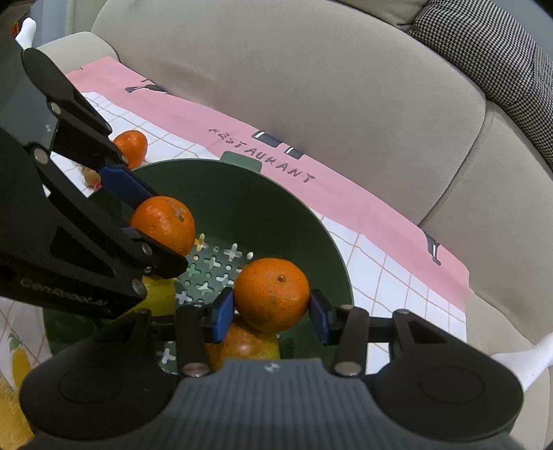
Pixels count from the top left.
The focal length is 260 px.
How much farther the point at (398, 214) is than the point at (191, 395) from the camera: 33.4 cm.
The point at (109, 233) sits 7.9 cm from the camera.
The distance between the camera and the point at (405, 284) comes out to 29.9 cm.
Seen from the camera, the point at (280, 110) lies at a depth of 39.0 cm.
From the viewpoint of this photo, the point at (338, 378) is 5.1 cm away.
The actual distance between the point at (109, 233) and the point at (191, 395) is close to 6.4 cm.
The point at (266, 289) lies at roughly 13.2 cm from the camera.
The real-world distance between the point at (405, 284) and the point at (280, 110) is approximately 32.3 cm.
